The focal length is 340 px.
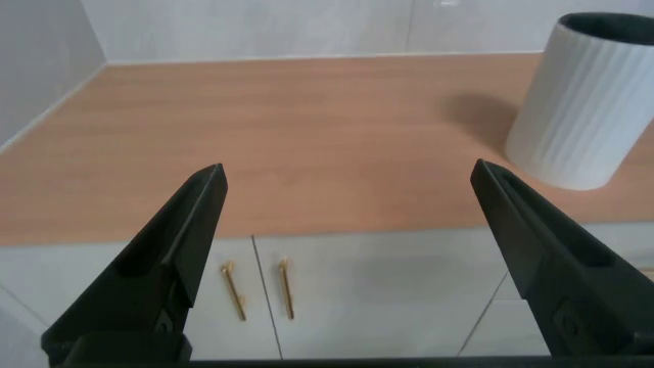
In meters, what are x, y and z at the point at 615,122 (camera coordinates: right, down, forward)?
(0.342, -0.076, 0.386)

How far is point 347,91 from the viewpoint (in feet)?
2.324

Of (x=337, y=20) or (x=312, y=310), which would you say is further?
(x=337, y=20)

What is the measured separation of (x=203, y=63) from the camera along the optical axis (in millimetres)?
845

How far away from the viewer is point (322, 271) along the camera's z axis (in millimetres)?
475

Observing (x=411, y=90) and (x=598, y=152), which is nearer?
(x=598, y=152)

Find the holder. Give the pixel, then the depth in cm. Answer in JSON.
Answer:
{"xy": [586, 100], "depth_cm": 38.8}

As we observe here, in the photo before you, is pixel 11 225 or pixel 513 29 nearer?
pixel 11 225

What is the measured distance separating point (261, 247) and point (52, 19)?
681mm

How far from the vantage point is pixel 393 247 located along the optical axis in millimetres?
438

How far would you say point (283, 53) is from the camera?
2.831 ft

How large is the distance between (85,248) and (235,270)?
18.3cm

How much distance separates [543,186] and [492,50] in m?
0.589

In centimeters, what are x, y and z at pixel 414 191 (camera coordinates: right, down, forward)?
(12.0, 0.7, 45.3)

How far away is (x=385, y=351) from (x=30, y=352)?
2.236 feet

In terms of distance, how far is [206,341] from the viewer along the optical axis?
24.96 inches

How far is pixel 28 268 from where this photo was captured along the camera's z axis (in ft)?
1.404

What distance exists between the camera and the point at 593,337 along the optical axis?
71mm
